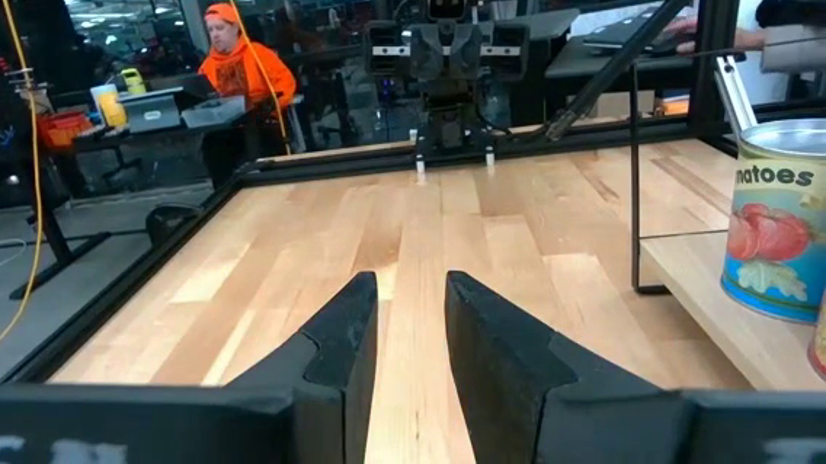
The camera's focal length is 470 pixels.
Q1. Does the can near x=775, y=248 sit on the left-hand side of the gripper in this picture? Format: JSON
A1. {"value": false}

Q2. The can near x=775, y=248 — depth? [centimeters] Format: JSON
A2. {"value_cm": 25.2}

